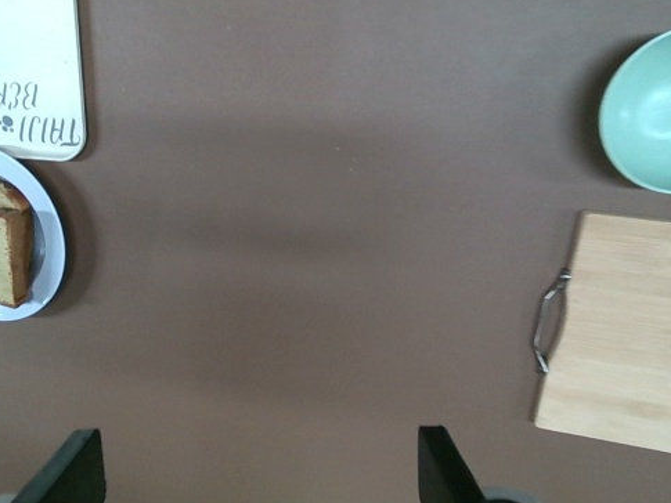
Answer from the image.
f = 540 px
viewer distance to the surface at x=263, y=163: 555 mm.
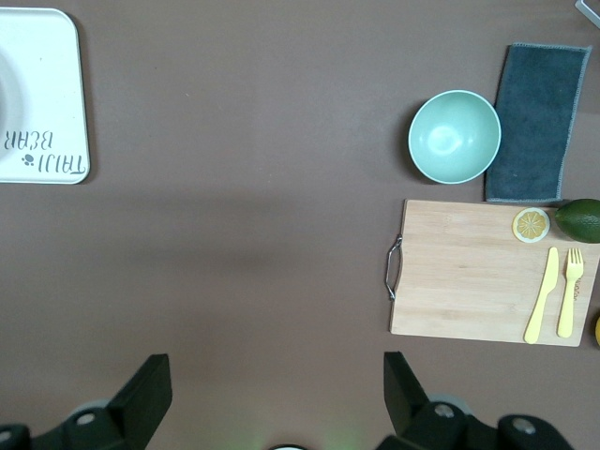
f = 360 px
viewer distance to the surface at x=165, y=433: 699 mm.
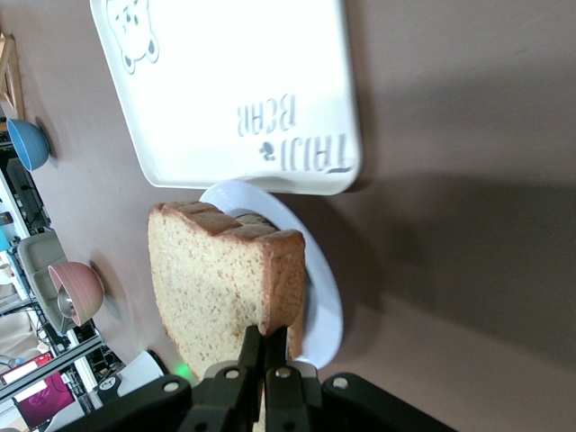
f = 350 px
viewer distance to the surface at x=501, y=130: 198 mm.
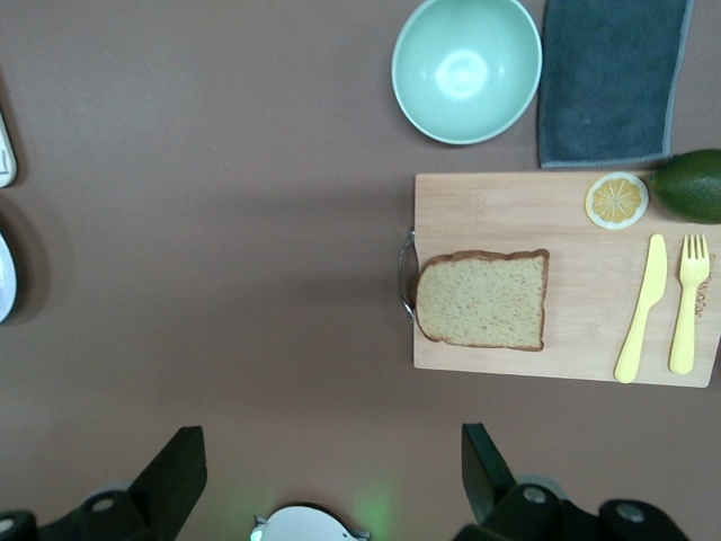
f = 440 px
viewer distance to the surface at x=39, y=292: 630 mm.
